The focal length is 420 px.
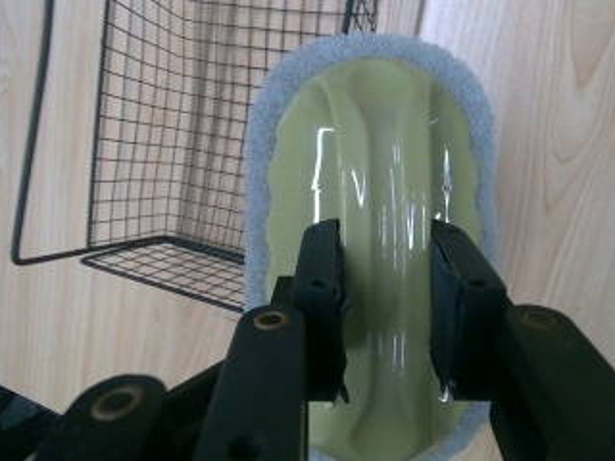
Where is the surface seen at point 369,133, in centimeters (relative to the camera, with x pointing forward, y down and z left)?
(9.0, -2.1, -1.4)

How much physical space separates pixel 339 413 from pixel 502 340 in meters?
0.039

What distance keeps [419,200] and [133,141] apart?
304mm

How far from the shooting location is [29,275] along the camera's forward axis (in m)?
0.407

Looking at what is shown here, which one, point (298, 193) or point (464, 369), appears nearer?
point (464, 369)

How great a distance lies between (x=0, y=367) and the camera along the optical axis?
1.444 feet

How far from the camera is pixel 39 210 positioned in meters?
0.391

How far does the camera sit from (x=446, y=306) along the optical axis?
8.0 cm

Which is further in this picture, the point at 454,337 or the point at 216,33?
the point at 216,33

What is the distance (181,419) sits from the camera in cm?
6.6

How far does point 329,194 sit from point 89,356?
1.225 feet

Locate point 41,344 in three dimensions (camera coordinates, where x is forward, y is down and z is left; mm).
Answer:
(413, 109, 251)

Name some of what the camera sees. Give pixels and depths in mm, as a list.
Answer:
- scrubber (373, 193): 89 mm

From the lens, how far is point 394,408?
0.290 ft

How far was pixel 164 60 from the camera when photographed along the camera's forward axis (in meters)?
0.320

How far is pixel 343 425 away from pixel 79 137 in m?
0.358

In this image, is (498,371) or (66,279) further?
(66,279)

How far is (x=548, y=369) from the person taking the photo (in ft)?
0.189
